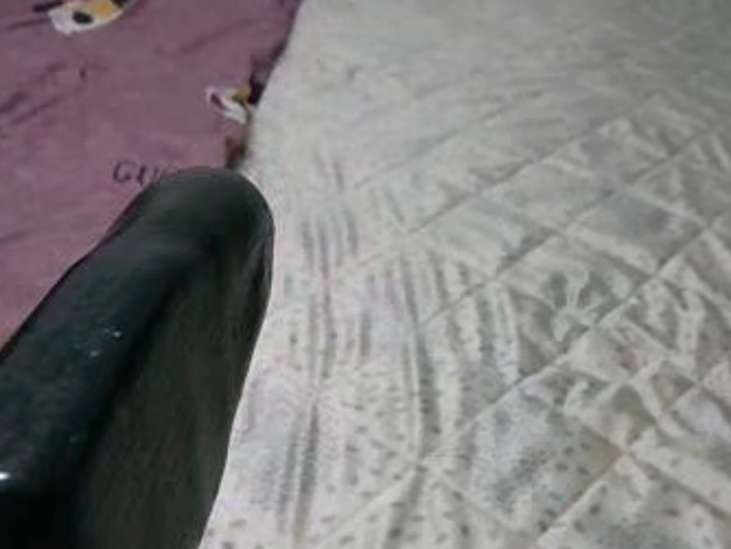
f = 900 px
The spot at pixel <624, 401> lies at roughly 24.1 in from the camera.
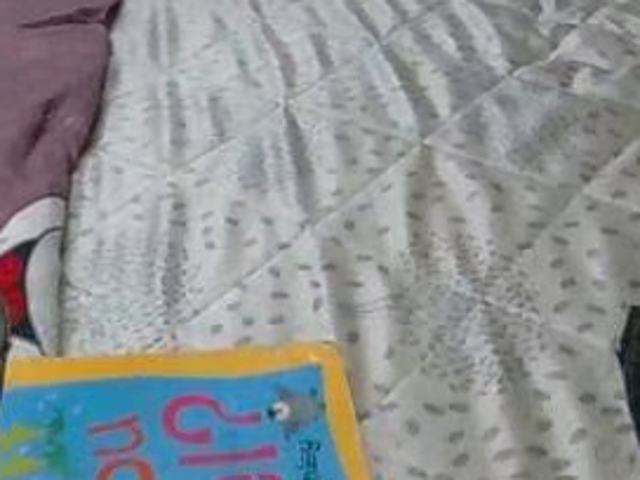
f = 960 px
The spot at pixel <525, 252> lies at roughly 18.2 in from the camera.
